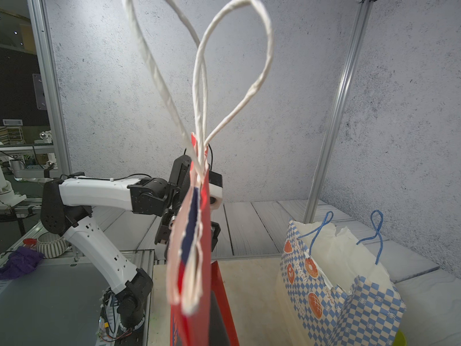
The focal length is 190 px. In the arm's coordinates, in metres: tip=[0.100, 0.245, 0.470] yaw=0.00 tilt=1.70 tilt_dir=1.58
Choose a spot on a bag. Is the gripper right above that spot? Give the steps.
Bag: pixel (346, 302)
Going straight down, the gripper lands at: (205, 294)
Gap right in the image ≈ 0.296 m
Gap up in the image ≈ 0.213 m, after correcting for the viewing angle (in raw pixels, the point is below the landing spot)
Image right, in the arm's axes = (cos(yaw), sin(yaw)) = (cos(0.00), sin(0.00)) = (1.000, 0.000)
Image up, in the arm's axes = (-sin(yaw), cos(yaw)) = (0.000, 1.000)
Move = gap right * image right + gap up * image up = 0.296 * (1.000, 0.000) + 0.213 * (0.000, 1.000) = (0.296, 0.213) m
New position = tip + move = (0.100, 0.245) + (0.296, 0.213) = (0.396, 0.458) m
Distance to move = sqrt(0.296^2 + 0.213^2) = 0.365 m
Lined up (within 0.02 m)? 0.365 >= 0.02, so no
